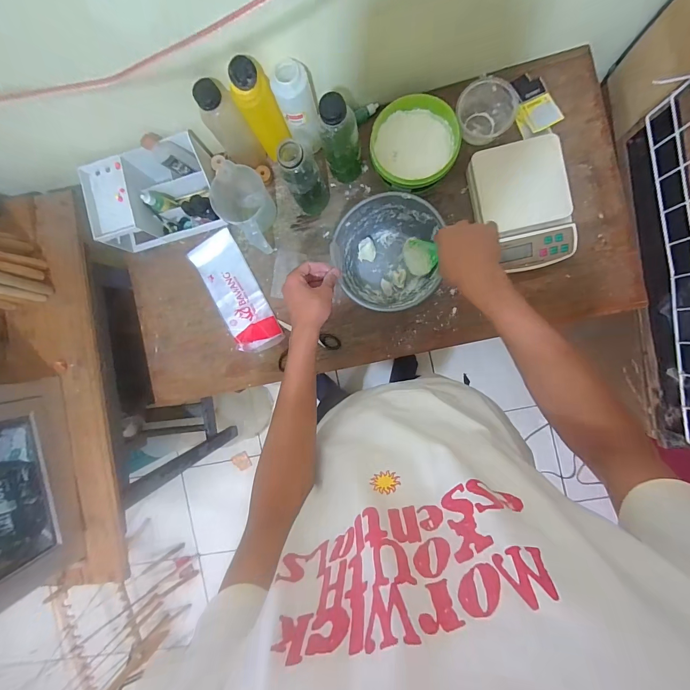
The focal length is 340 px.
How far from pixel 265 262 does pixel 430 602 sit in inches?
25.00

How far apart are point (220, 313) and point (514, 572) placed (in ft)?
2.13

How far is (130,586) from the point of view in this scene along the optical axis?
1411 millimetres

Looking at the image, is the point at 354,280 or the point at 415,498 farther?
the point at 354,280

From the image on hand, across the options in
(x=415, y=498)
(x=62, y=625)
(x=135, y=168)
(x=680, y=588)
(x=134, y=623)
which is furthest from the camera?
(x=134, y=623)

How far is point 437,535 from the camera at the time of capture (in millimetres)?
262

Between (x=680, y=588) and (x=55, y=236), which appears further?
(x=55, y=236)

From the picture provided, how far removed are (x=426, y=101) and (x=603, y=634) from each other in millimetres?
735

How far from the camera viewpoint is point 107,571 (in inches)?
25.63

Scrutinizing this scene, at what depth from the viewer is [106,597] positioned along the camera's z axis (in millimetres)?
1349

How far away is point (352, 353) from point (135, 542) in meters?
1.52

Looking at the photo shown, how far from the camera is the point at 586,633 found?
172mm

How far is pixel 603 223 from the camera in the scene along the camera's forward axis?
0.62 meters

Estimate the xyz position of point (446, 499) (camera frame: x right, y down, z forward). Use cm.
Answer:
(8.8, 13.3, 29.0)

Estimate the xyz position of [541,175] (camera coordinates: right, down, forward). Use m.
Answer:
(0.344, -0.297, 0.590)

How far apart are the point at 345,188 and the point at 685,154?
0.57 metres

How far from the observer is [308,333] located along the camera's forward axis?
1.575 feet

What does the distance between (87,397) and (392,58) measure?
3.908ft

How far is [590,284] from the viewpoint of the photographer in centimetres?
63.2

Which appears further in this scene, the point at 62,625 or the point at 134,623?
the point at 134,623

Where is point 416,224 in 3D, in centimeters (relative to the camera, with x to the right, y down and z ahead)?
(13.6, -23.0, 64.4)

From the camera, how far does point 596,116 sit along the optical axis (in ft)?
2.02

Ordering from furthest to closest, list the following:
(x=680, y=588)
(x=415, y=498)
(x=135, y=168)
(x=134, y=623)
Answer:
1. (x=134, y=623)
2. (x=135, y=168)
3. (x=415, y=498)
4. (x=680, y=588)
